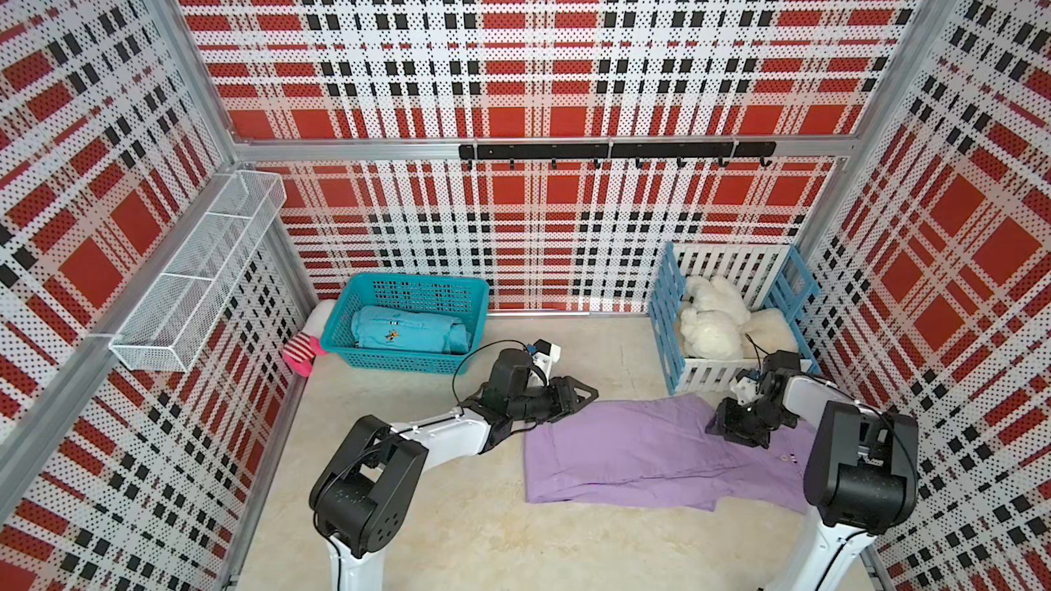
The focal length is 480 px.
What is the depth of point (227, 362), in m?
0.92
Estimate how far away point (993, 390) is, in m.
0.68
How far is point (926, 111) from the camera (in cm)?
78.7
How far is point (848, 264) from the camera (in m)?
0.98
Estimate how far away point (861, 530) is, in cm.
54.9
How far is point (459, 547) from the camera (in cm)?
86.7
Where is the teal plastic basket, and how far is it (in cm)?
(417, 324), 109.7 cm
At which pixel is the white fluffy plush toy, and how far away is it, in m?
(715, 313), 1.018 m
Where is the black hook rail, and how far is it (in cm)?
(724, 150), 90.0 cm
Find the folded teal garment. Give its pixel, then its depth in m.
(373, 328), 1.100 m
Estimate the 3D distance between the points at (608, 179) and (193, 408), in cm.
89.7
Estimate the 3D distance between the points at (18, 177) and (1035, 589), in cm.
134.8
